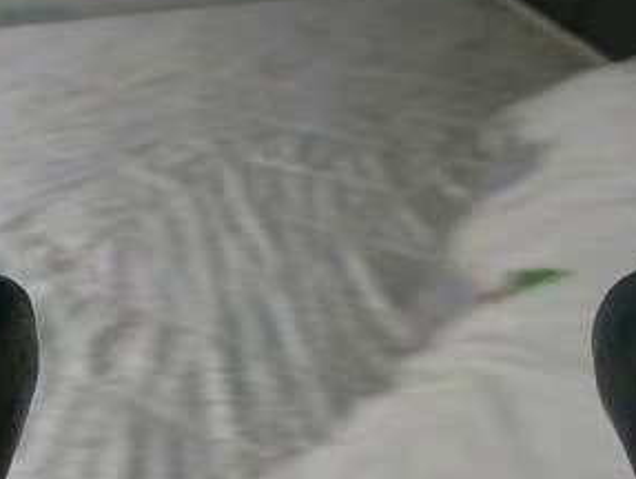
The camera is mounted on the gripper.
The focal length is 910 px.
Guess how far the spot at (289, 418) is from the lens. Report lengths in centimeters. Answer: The camera is 61.7 centimeters from the spot at (289, 418).
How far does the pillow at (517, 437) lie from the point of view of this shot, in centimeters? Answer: I'd estimate 42.8 centimeters.
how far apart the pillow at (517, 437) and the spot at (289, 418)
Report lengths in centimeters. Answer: Around 22.3 centimeters, point to point.
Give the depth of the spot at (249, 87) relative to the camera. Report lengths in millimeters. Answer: About 1109 millimeters from the camera.
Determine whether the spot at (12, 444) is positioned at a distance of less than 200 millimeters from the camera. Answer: yep
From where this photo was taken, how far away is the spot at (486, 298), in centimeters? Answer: I'd say 53.7 centimeters.
